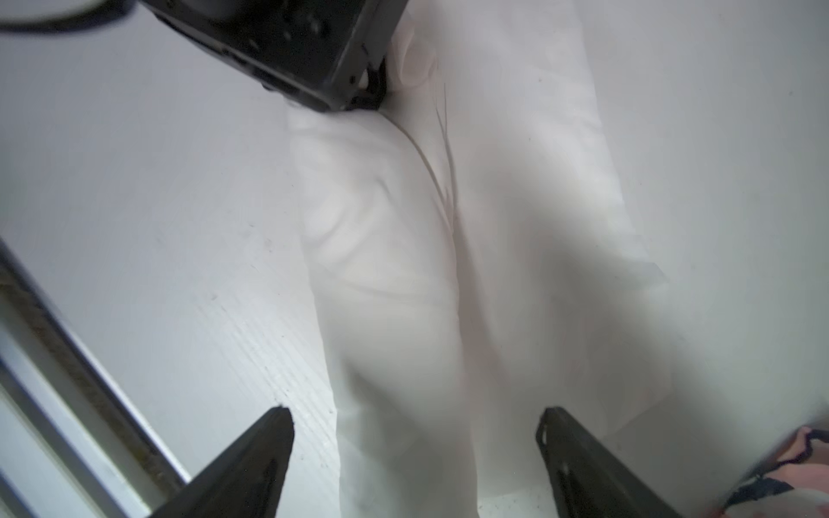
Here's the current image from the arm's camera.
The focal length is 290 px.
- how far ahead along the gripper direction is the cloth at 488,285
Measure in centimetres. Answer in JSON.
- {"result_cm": 10.9}
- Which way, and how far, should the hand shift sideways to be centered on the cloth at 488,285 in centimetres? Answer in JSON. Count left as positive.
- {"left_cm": -4.9}
